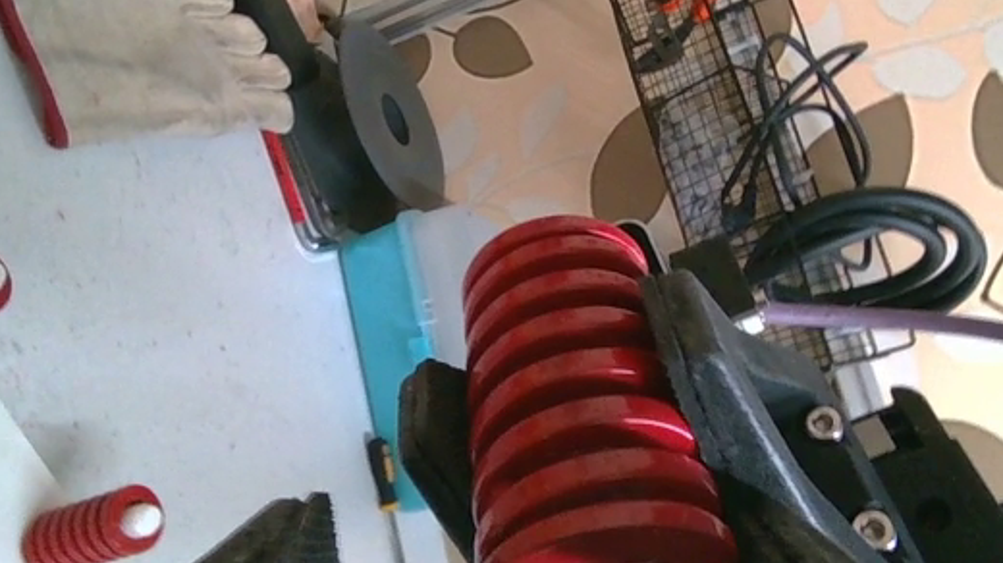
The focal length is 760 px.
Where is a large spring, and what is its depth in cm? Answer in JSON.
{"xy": [604, 544], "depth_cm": 7.9}
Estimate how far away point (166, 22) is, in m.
0.527
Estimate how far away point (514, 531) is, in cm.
8.3
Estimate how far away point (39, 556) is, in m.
0.325
